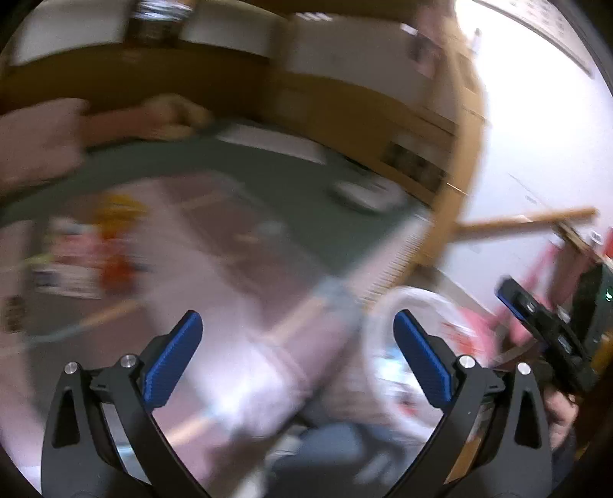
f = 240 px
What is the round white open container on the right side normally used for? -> It is normally used for holding or storing things.
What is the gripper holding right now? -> Nothing, it's empty.
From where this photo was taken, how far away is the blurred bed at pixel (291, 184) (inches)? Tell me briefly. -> Depth: 31.3 in.
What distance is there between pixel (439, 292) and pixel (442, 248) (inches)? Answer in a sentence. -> My estimate is 26.5 in.
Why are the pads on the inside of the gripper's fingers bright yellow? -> They aren't yellow; the pads on the inside of the fingers are blue.
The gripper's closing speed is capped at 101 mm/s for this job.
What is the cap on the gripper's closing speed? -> 101 mm/s
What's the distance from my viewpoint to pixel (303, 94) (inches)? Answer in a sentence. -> The depth is 52.5 in.
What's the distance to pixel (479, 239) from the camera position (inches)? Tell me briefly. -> 39.6 in, roughly.
